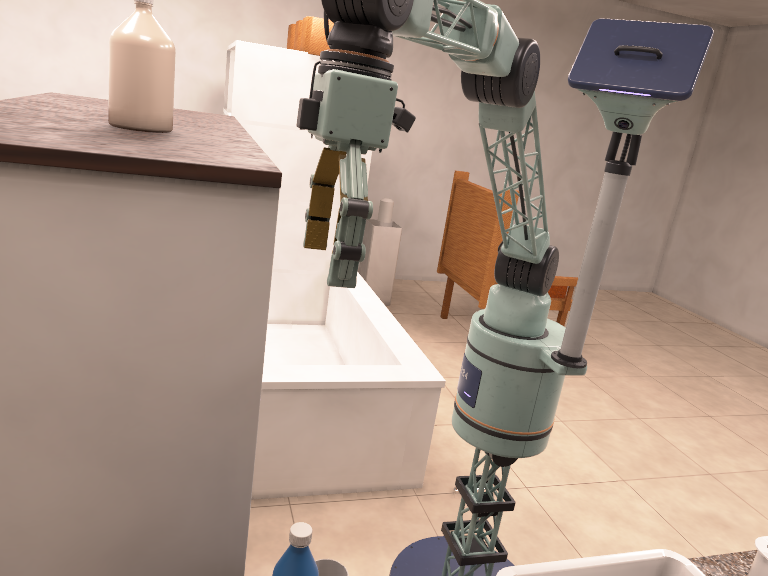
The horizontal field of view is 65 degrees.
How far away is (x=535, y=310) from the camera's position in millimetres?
1590

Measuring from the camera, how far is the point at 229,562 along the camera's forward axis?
3.704 feet

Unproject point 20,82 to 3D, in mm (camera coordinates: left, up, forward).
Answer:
(2861, 1618, 4698)

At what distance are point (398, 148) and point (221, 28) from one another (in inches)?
73.72

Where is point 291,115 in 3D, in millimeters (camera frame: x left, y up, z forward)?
(601, 1120, 3876)

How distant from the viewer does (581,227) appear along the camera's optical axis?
261.87 inches

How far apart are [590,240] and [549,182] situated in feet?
17.05

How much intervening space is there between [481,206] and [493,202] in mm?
183

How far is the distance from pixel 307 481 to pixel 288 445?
219 mm

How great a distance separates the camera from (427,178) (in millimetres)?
5938

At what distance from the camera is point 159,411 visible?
0.99 m

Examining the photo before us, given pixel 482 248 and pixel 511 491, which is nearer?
pixel 511 491

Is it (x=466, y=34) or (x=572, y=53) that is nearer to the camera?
(x=466, y=34)

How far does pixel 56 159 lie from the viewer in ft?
2.67

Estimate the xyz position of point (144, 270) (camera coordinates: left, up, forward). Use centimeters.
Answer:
(36.4, 2.7, 90.7)

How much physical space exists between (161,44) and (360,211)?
0.72 m

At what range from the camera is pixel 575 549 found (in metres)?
2.63

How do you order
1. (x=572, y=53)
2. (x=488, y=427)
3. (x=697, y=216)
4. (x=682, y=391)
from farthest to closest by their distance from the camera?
(x=697, y=216)
(x=572, y=53)
(x=682, y=391)
(x=488, y=427)

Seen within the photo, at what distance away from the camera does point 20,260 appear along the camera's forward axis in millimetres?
853

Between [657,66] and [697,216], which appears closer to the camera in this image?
[657,66]

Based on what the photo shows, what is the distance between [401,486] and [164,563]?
6.167 feet

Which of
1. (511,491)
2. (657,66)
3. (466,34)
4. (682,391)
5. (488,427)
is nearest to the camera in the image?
(466,34)

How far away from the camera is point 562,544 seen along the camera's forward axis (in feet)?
8.69
